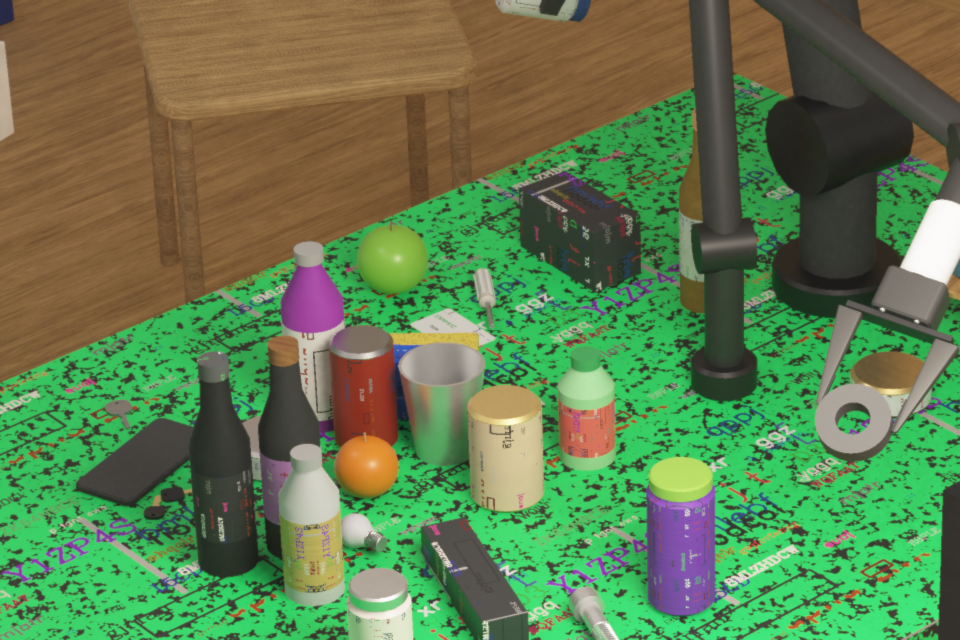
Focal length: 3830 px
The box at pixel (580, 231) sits 420 centimetres from the camera.
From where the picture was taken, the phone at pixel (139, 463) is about 392 centimetres away.
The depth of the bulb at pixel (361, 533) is 377 centimetres.
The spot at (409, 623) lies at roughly 356 centimetres from the camera.
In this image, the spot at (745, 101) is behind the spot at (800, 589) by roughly 90 centimetres.
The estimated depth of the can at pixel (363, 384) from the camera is 389 centimetres.
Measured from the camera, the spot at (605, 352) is 410 centimetres away.
